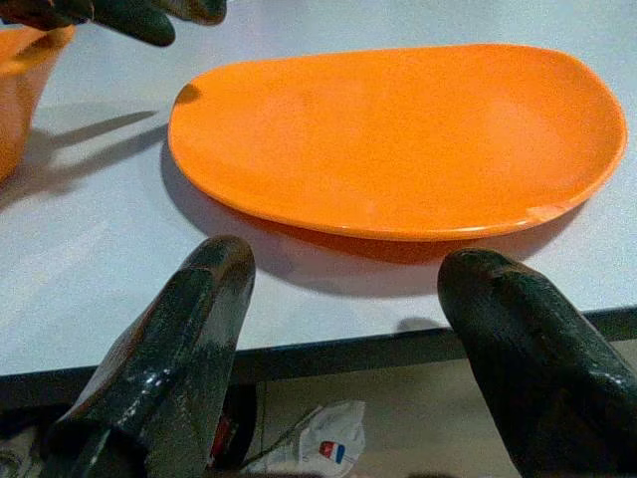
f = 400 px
**does the surface at (353, 320) sit further than 2in away from the lens**
yes

**Tell me the distance from the viewpoint to the surface at (589, 104). [inches] Roughly is fine. Number only.**
7

**So is the surface at (278, 204) further from the camera than 10in, would you say?**
no

**Range to the surface at (303, 352), in inches? Roughly is fine. Number only.**
5

**is the surface at (186, 371) nearer to camera compared to the surface at (281, 312)**
yes

**Depth of the surface at (126, 25) from the viewer, in inches? Roughly is fine. Number only.**
7

